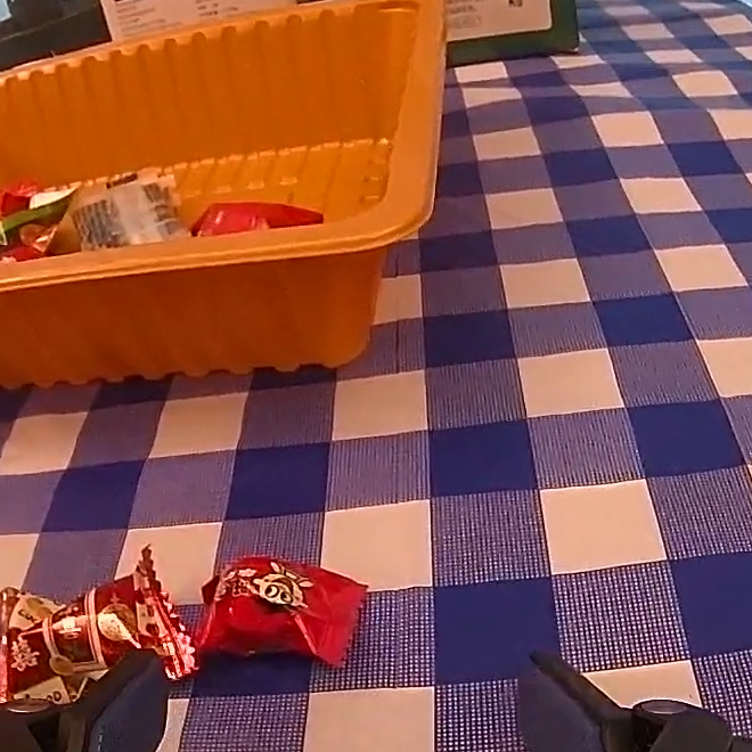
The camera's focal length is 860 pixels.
The physical width of the red snack packet at column 264, row 602 comes out to 2.1cm.
The vector from the orange tray at column 316, row 103 to the red snack packet at column 264, row 602 has a length of 26.5cm.
The red snack packet at column 264, row 602 is at a depth of 18.5cm.
